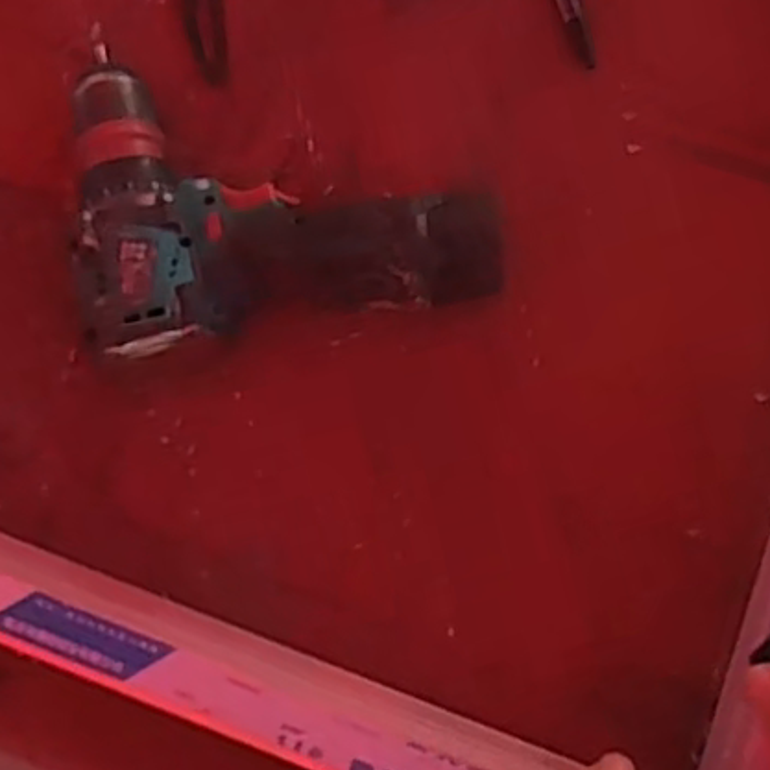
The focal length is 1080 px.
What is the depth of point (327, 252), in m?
0.508
